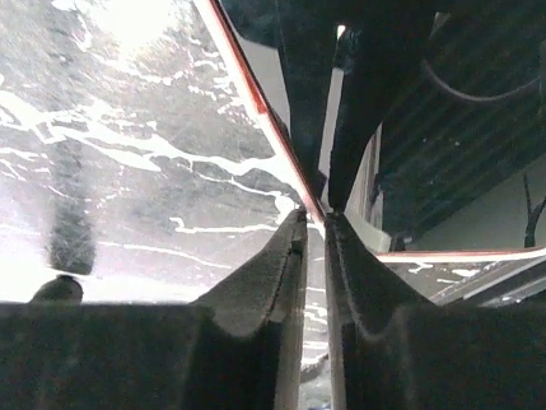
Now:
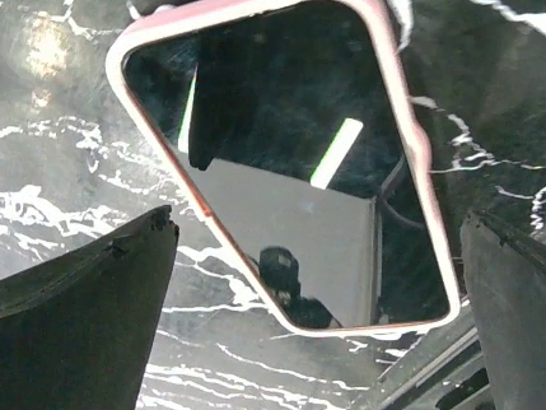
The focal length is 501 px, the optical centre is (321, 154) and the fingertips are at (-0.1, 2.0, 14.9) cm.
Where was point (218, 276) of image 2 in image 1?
[261, 193]
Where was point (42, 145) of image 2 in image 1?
out of view
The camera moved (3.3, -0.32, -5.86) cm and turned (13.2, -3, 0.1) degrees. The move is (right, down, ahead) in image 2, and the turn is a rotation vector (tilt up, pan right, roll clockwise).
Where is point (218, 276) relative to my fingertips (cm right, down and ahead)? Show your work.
Match in image 1: (261, 193)
Lens distortion: small
With the camera's turn undone = (261, 193) rotated by (-13.2, 3, -0.1) degrees = (286, 313)
Shift in x = 286 − 218 = 68 px
Pixels from centre = 286 − 321 = -35 px
Depth = (focal length × move right − pixels from centre × move ahead) ÷ shift = (501 × 3.3 − (-35) × (-5.86)) ÷ 68 = (1653.3 − 205.1) ÷ 68 = 1448.2 ÷ 68 = 21.3 cm
Right of the camera = (x − centre x) × depth ÷ focal length = (218 − 321) × 21.3 ÷ 501 = -4.4 cm
Down from the camera = (y − centre y) × depth ÷ focal length = (276 − 154) × 21.3 ÷ 501 = 5.2 cm
Offset = (right, down, depth) − fingertips = (-4.4, 5.2, 21.3) − (-0.1, 2.0, 14.9) = (-4.3, 3.2, 6.4) cm
If I closed now, would that point be between the fingertips? no
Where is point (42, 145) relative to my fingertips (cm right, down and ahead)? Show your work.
Match in image 1: out of view, so can't triangulate
Estimated depth ≈ 17.0 cm
Right of the camera = (x − centre x) × depth ÷ focal length = (42 − 321) × 17.0 ÷ 501 = -9.5 cm
Down from the camera = (y − centre y) × depth ÷ focal length = (145 − 154) × 17.0 ÷ 501 = -0.3 cm
Offset = (right, down, depth) − fingertips = (-9.5, -0.3, 17.0) − (-0.1, 2.0, 14.9) = (-9.4, -2.3, 2.1) cm
If I closed now, would that point be between the fingertips? no
